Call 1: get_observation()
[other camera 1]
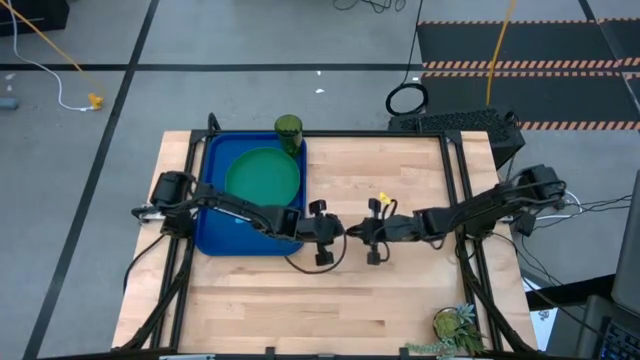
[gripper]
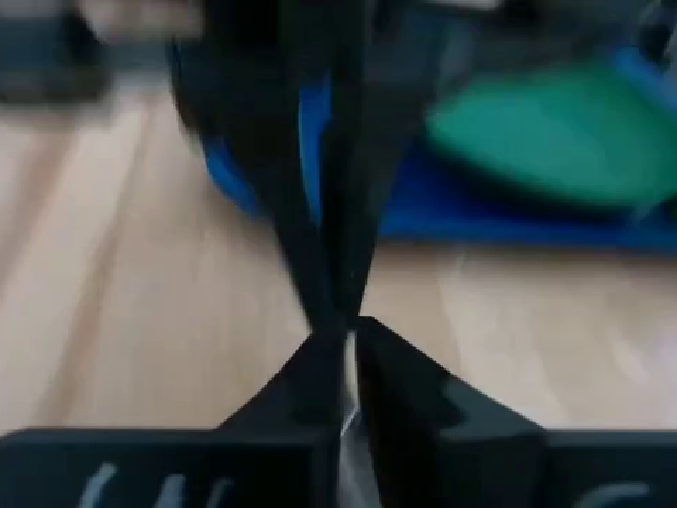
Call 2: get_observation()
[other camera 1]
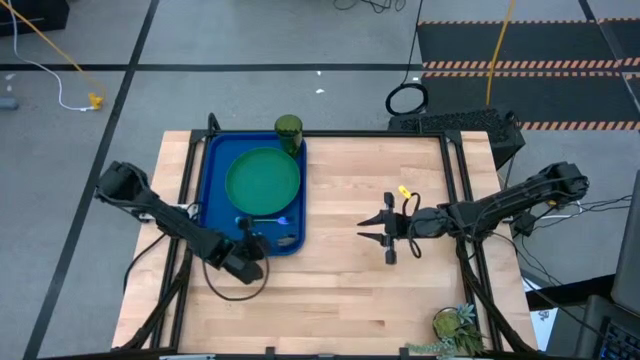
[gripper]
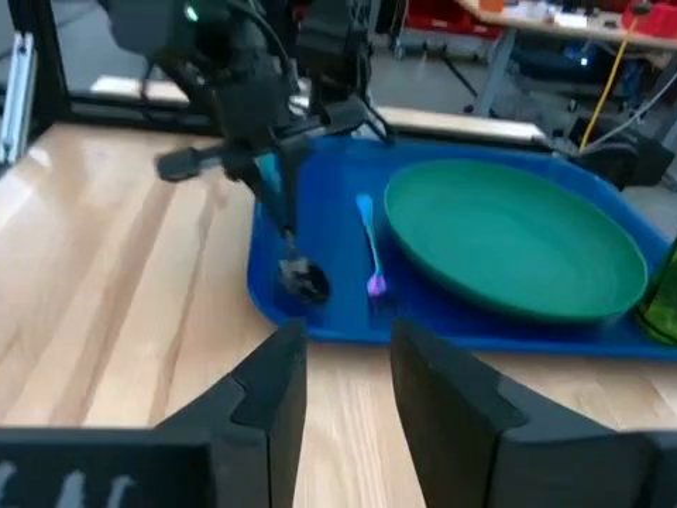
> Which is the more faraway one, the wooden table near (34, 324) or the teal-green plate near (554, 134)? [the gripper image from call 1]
The teal-green plate.
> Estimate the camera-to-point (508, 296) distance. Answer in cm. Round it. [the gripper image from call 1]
Roughly 27 cm.
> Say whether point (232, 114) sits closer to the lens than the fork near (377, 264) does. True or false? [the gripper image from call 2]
True.
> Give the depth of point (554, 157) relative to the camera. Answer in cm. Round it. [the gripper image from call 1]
Roughly 37 cm.
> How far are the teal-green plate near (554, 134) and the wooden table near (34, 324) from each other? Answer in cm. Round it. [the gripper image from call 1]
Roughly 40 cm.
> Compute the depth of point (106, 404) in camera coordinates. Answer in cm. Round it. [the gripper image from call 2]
Roughly 27 cm.
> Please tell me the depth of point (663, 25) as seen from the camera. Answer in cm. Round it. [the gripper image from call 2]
Roughly 220 cm.
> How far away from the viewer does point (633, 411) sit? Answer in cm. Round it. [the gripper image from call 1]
Roughly 24 cm.
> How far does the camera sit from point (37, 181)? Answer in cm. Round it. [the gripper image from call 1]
Roughly 25 cm.
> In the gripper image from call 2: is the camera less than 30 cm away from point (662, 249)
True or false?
False.
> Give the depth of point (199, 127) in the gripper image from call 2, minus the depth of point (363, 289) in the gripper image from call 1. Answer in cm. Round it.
43 cm.
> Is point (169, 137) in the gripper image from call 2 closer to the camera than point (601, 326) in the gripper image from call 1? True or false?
False.
